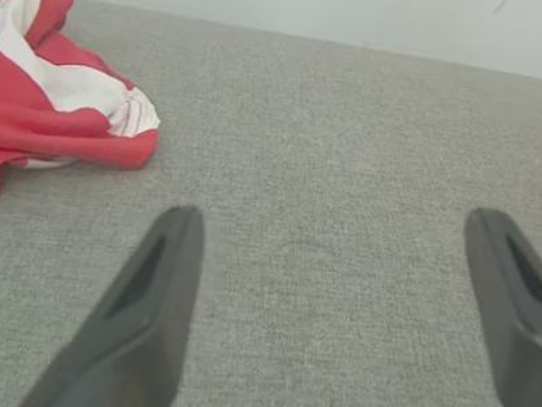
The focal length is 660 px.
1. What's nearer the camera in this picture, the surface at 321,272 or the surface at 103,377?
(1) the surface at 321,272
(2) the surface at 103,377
(2) the surface at 103,377
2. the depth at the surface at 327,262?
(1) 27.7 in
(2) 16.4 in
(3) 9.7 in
(3) 9.7 in
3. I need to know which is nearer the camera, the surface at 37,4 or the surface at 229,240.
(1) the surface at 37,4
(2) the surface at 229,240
(2) the surface at 229,240
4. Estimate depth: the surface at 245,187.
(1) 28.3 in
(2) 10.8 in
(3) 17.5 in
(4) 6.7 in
(2) 10.8 in
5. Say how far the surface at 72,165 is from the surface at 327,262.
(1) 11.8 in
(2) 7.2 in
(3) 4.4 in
(3) 4.4 in
